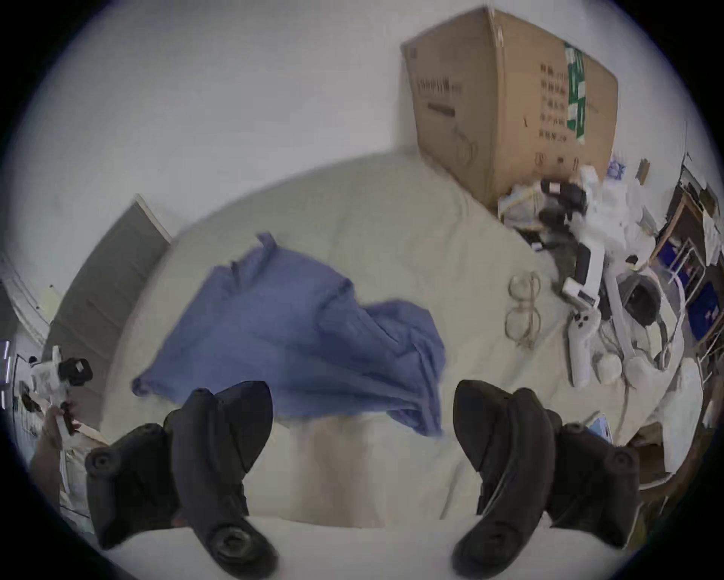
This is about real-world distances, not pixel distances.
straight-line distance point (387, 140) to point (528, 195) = 0.69 m
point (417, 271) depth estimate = 0.38 m
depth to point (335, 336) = 0.32 m
